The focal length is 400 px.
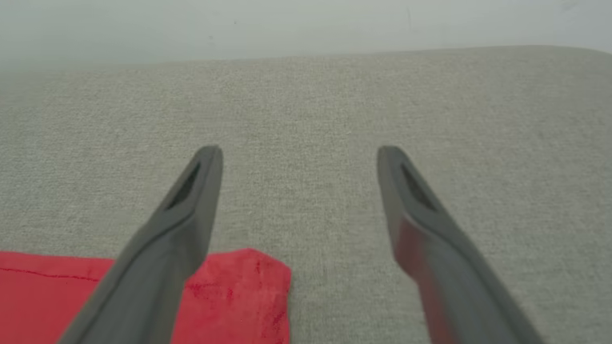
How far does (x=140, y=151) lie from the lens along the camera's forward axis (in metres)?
0.285

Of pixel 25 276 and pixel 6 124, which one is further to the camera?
pixel 6 124

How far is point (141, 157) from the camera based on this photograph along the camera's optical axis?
0.281 m

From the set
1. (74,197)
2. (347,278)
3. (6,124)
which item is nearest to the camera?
(347,278)

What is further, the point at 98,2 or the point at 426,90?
the point at 98,2

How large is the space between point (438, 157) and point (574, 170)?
8.4 cm

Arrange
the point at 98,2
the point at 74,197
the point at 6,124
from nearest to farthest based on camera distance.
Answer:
the point at 74,197, the point at 6,124, the point at 98,2

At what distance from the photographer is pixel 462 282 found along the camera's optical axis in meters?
0.072

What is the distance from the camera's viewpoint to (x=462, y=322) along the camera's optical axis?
0.067m

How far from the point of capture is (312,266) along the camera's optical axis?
21.6 cm

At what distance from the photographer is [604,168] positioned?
256 mm

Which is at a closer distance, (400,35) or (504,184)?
(504,184)

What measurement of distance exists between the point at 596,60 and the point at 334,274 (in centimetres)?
32.8

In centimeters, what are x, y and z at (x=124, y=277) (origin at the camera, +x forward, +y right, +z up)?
(6.9, -3.2, -1.8)

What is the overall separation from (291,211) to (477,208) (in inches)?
4.33

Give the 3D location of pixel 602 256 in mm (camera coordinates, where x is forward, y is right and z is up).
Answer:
(215, 159, -45)

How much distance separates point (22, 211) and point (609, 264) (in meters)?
0.345

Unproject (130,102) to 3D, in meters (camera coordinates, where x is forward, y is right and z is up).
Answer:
(0.337, -0.154, 0.061)

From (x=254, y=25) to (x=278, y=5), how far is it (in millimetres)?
44

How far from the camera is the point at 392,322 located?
195mm

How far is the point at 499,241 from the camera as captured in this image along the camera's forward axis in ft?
0.729

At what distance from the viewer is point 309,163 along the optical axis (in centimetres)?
26.9

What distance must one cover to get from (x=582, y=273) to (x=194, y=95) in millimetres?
300
